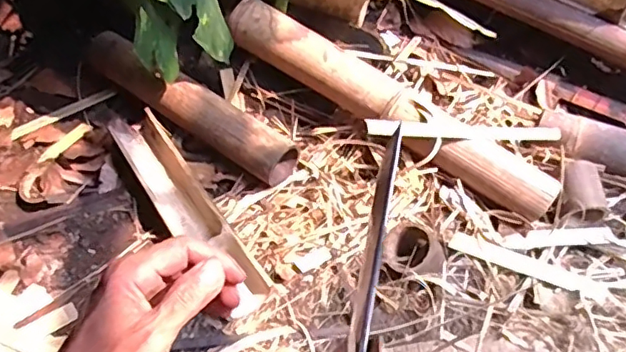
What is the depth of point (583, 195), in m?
0.846
